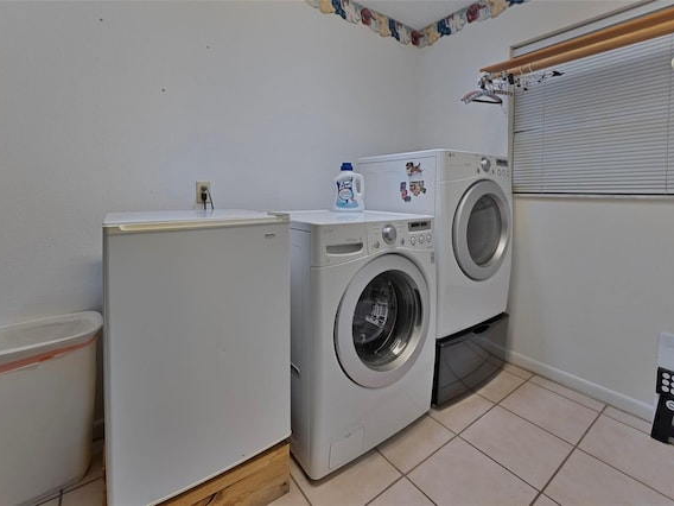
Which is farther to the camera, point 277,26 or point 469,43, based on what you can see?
point 469,43

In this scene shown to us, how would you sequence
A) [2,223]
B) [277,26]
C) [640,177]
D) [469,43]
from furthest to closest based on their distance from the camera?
[469,43], [277,26], [640,177], [2,223]

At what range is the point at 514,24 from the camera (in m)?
1.95

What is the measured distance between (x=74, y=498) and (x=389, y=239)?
1.49 metres

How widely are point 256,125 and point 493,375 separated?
1970 millimetres

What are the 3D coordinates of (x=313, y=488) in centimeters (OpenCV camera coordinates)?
(-8, 88, 128)

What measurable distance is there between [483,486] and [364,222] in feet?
3.56

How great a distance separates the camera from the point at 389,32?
239cm

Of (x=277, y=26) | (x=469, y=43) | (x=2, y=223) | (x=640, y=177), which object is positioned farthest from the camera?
(x=469, y=43)

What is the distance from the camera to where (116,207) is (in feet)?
4.84

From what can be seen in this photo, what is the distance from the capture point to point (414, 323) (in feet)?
5.03

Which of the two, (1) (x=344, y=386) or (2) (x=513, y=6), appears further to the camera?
(2) (x=513, y=6)

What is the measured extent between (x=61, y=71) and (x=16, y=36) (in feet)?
0.49

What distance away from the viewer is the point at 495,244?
1977mm

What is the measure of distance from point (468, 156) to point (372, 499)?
1574 millimetres

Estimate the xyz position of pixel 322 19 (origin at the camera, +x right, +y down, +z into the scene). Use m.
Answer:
(-0.09, -1.40, 2.05)

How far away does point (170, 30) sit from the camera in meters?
1.55

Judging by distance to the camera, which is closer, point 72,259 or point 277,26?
point 72,259

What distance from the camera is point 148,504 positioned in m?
0.99

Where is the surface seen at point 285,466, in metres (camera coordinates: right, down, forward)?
(-0.19, 0.77, 1.24)

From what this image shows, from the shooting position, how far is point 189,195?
5.41ft

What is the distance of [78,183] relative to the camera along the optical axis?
140 centimetres

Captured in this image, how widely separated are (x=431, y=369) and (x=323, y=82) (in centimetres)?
175
